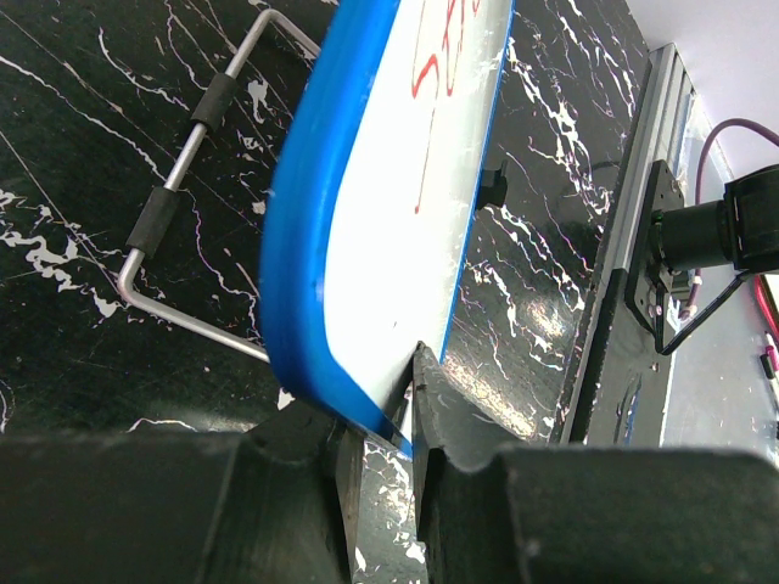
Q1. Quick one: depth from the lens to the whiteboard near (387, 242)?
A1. about 3.1 inches

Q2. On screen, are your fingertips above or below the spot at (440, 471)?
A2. above

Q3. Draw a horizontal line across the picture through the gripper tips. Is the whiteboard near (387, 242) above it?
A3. yes

